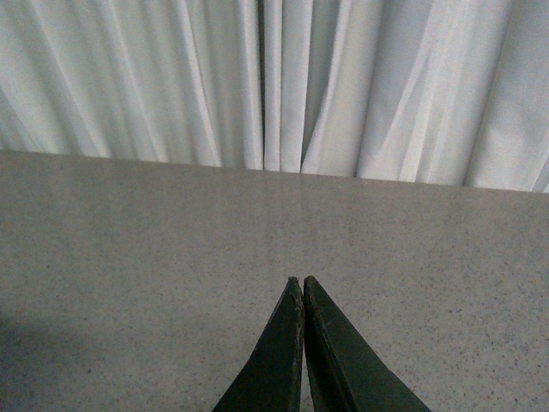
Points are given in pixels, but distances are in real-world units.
Q1. What's the as-the-crow-flies distance from pixel 351,288 to pixel 316,92?
A1. 32.4 centimetres

Q2. What's the as-the-crow-flies distance from pixel 194,195 to pixel 5,275?
A2. 28.2 centimetres

Q3. What's the as-the-crow-flies distance from pixel 368,281 to pixel 152,166?
A3. 49.2 centimetres

